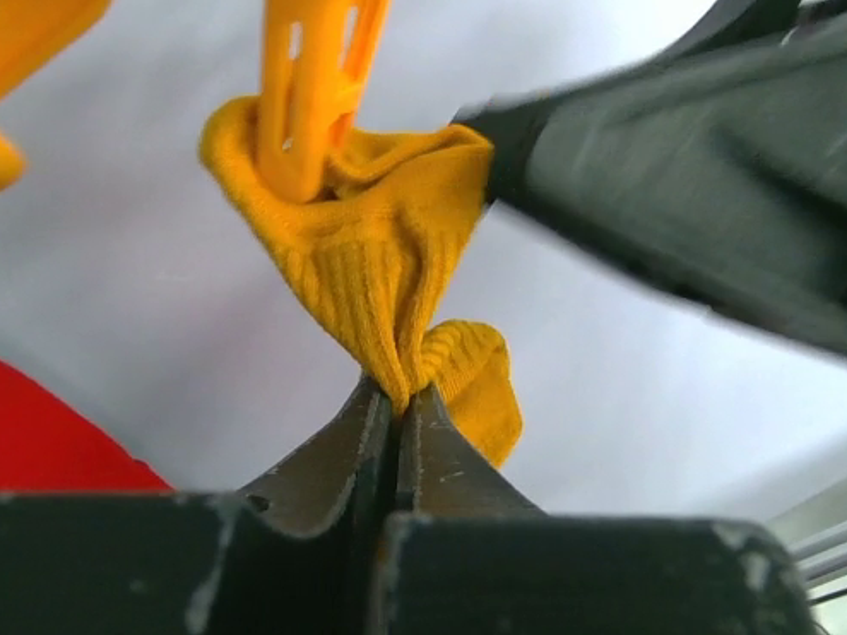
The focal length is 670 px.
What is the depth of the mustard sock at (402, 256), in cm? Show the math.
Real size ≈ 4.1 cm
Endpoints: (315, 317), (484, 199)
Size in pixels = √((484 - 315)² + (317 - 199)²) = 206 px
Distance = focal length × real size / size in pixels = 670 × 4.1 / 206 = 13.3 cm
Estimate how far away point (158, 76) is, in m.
0.42
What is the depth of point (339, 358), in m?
0.53
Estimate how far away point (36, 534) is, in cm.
3.3
